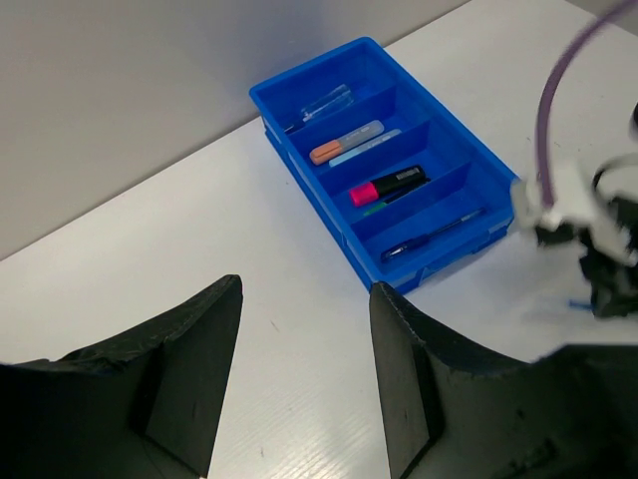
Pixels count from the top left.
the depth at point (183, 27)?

About 47.4 cm

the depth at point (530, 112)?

About 57.5 cm

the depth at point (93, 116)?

About 48.7 cm

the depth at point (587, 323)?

About 42.5 cm

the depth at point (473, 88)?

About 61.2 cm

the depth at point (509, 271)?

About 46.3 cm

